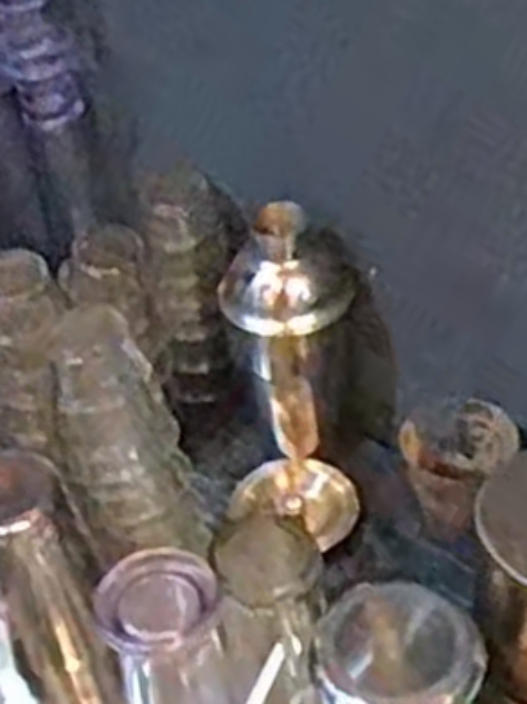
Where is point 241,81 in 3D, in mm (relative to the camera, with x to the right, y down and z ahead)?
(-15, -179, 858)

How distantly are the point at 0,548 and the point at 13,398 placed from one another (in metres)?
0.162

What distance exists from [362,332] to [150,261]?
0.154 metres

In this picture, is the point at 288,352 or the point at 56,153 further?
the point at 56,153

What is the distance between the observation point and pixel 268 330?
82.1 centimetres

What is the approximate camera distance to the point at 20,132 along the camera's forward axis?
940 mm

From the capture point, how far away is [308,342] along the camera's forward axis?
0.826 metres

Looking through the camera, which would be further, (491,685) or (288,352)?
(288,352)

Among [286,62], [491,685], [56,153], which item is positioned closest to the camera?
[491,685]

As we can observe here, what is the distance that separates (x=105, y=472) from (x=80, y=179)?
315 millimetres

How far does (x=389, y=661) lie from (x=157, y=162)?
0.418 meters

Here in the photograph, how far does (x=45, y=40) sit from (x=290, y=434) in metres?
0.317

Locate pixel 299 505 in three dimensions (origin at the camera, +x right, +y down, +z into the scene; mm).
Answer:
(24, 105, 865)

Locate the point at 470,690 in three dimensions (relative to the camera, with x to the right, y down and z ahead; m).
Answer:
(0.105, 0.172, 0.640)

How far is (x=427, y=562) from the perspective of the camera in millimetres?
851

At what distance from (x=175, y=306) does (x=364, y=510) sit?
197mm

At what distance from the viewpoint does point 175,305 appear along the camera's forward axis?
0.904 metres

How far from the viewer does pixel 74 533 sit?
0.699 metres

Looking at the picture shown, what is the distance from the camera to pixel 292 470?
35.11 inches

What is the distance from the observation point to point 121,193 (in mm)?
934

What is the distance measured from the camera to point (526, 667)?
743 mm

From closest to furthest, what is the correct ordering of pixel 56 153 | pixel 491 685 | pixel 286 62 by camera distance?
pixel 491 685, pixel 286 62, pixel 56 153
